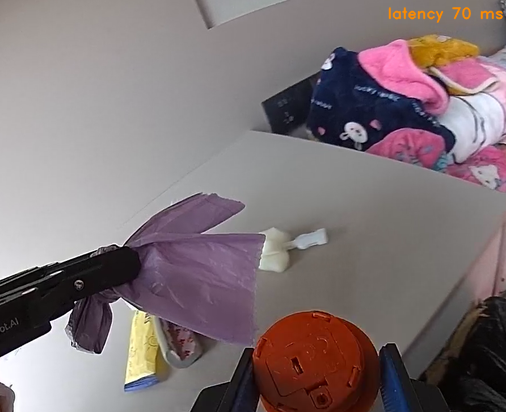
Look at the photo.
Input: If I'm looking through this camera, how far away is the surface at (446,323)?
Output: 26.0 cm.
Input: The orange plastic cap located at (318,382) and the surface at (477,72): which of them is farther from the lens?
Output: The surface at (477,72).
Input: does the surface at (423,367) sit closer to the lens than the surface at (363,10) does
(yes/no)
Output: Yes.
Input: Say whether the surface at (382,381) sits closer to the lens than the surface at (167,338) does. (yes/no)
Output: Yes.
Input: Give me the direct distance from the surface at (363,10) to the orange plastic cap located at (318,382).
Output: 87.8 cm.
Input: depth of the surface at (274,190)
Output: 46.2 cm.
